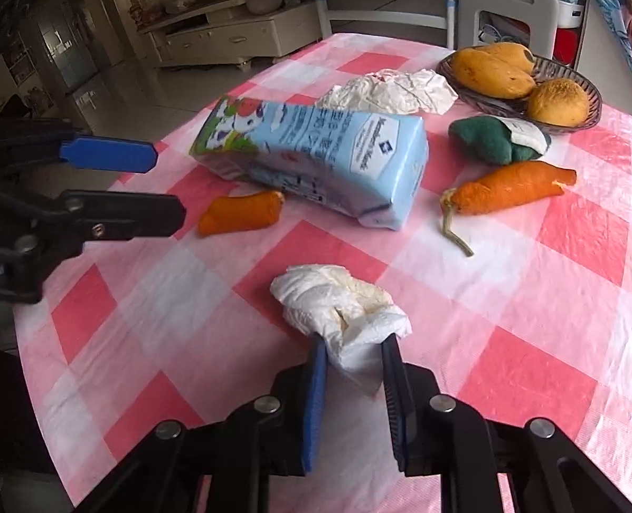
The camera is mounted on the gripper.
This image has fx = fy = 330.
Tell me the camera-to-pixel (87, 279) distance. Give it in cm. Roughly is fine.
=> 19
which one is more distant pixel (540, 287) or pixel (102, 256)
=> pixel (102, 256)
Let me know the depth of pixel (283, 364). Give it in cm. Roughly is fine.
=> 13
